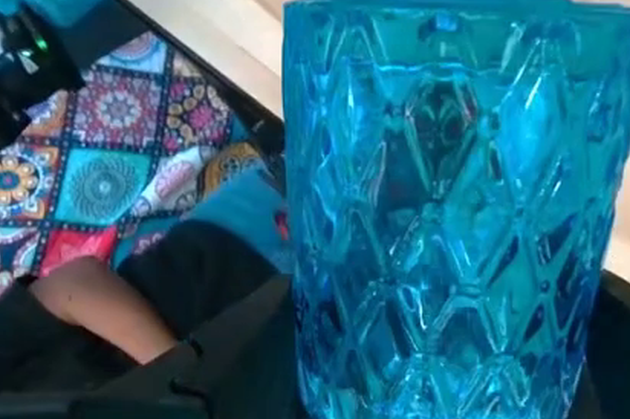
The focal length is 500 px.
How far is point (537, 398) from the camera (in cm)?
8.7
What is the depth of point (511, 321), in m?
0.079
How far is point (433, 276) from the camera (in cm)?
7.6
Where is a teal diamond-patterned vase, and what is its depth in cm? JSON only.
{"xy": [462, 94], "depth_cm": 6.6}
